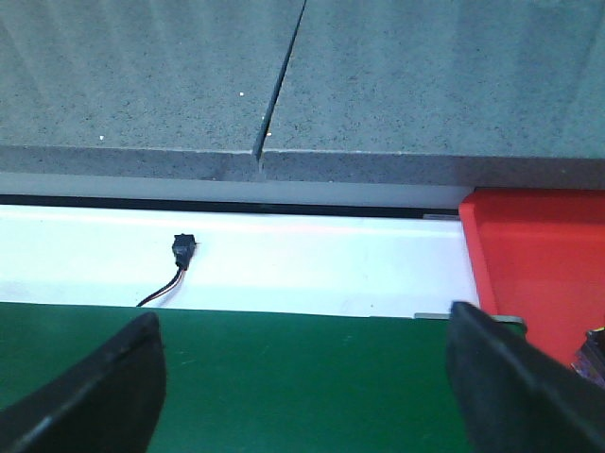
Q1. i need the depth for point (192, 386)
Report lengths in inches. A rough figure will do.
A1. 12

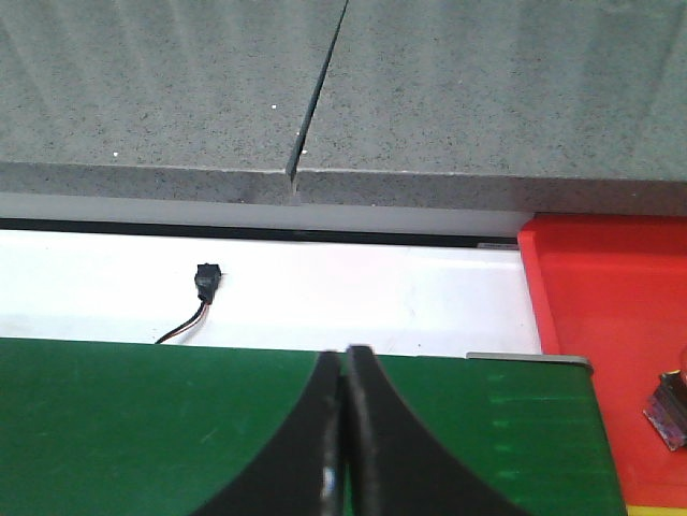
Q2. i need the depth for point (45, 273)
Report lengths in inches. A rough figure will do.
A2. 21

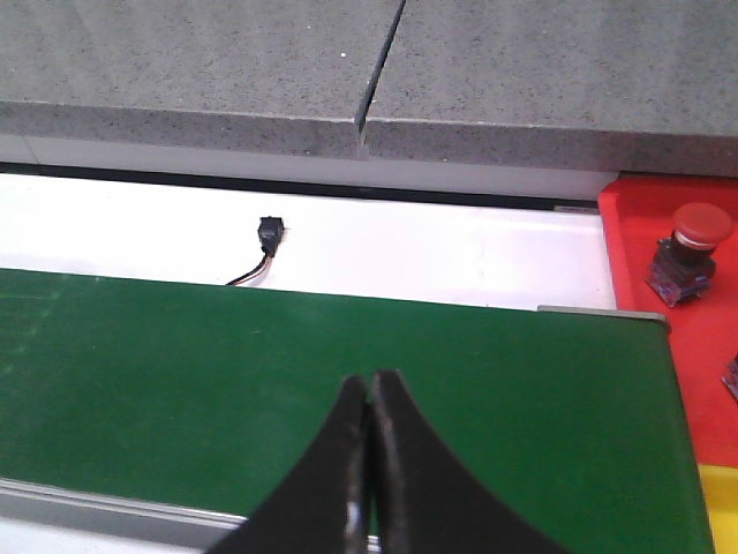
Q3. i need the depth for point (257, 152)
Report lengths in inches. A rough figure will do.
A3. 20

